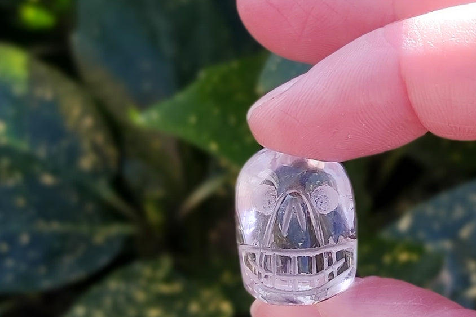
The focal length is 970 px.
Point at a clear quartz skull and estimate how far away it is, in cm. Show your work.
Location: (295, 228)
Edges: (284, 154), (307, 303)
Size in pixels = √((307 − 284)² + (303 − 154)²) = 151 px
Physical size ≈ 2.1 cm
Distance = focal length × physical size ÷ size in pixels = 970 × 2.1 ÷ 151 = 13.5 cm
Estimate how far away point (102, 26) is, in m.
0.190
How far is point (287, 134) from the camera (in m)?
0.132
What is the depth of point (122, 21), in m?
0.192
